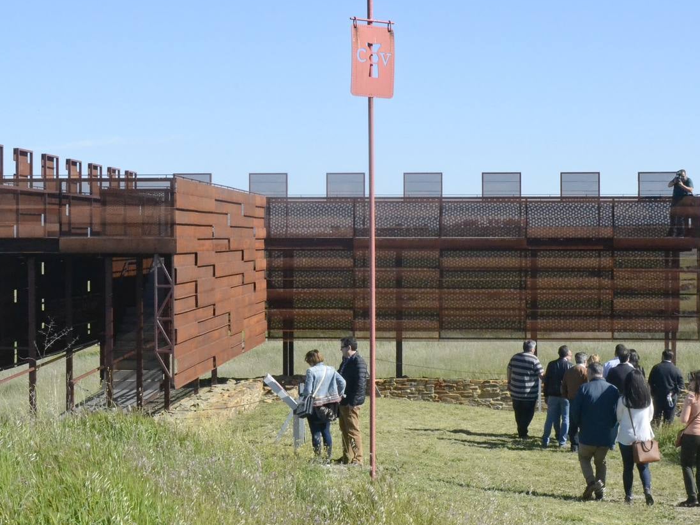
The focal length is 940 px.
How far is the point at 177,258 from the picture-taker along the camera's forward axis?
16270mm

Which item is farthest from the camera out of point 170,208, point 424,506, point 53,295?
point 53,295

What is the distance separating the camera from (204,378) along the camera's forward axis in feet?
82.3

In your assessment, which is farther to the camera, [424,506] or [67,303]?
[67,303]

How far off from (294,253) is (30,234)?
854 cm

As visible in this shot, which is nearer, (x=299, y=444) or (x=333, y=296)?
(x=299, y=444)

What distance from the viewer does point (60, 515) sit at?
6.30 m

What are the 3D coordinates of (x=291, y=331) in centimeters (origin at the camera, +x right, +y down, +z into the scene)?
(-149, 175, 2394)

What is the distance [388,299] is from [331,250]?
1.90m

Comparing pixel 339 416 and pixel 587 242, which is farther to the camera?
pixel 587 242

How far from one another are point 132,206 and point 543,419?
9359 mm

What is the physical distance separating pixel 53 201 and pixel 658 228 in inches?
566

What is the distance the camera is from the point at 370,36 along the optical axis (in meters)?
10.8

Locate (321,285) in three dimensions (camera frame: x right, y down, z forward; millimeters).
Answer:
(-721, 591, 23837)

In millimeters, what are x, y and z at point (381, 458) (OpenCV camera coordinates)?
(453, 2822, 13549)

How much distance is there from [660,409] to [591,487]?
504 centimetres

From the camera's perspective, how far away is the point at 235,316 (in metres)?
20.8

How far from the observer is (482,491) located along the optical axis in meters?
11.3

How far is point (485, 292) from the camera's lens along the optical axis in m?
23.6

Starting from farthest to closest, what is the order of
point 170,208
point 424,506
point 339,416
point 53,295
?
point 53,295
point 170,208
point 339,416
point 424,506

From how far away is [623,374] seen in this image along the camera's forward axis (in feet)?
43.4

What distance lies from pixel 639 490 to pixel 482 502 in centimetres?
397

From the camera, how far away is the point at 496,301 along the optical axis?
23.6 meters
